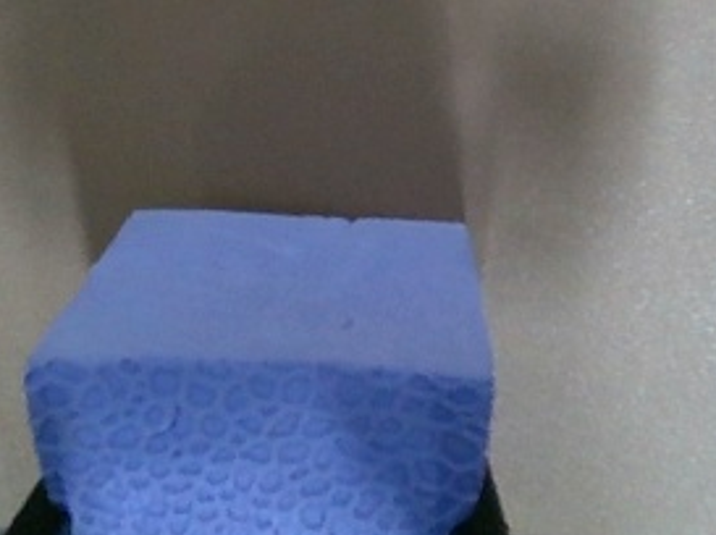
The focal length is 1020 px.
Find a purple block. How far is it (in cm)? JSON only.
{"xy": [263, 386], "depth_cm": 12.5}
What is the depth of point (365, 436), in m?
0.127
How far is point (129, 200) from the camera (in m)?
0.186
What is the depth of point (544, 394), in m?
0.182
